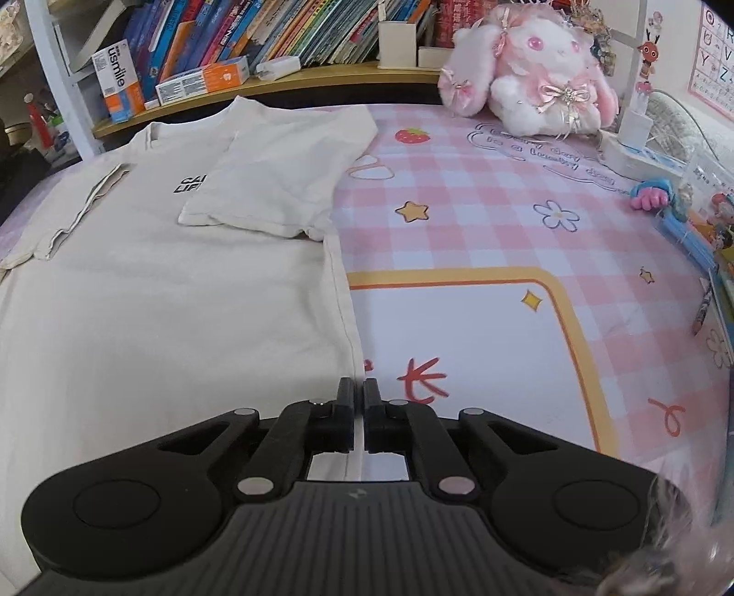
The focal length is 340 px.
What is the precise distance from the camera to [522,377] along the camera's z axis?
0.553 ft

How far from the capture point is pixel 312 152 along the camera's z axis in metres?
0.313

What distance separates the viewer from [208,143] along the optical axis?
36.4cm

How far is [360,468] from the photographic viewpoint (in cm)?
13.4

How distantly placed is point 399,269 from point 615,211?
0.760 ft

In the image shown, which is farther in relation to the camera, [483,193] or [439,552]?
[483,193]

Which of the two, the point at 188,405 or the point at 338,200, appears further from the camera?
the point at 338,200

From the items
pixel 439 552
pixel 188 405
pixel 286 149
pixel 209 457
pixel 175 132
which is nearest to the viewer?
pixel 439 552

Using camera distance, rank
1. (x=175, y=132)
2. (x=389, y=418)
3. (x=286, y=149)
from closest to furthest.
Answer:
(x=389, y=418) < (x=286, y=149) < (x=175, y=132)

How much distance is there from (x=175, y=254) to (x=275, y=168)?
0.127 m

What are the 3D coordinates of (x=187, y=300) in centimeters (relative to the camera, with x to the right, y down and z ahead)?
(-11.2, -0.7, 21.5)

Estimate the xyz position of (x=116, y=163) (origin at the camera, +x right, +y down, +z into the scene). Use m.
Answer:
(-0.349, -0.219, 0.389)

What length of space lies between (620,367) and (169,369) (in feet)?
0.909

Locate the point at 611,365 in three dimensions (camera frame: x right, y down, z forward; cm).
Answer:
(15.8, 3.4, 16.4)

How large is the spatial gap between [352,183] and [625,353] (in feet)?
0.809

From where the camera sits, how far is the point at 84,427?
0.164m

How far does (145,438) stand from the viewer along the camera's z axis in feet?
0.526

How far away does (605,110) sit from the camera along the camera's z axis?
11.54 inches

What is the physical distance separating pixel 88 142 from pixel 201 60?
25.2 cm

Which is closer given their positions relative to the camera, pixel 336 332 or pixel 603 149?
pixel 336 332

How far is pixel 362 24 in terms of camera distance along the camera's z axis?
1.206 ft

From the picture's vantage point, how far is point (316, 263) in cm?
22.2

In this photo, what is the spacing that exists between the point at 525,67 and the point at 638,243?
222mm
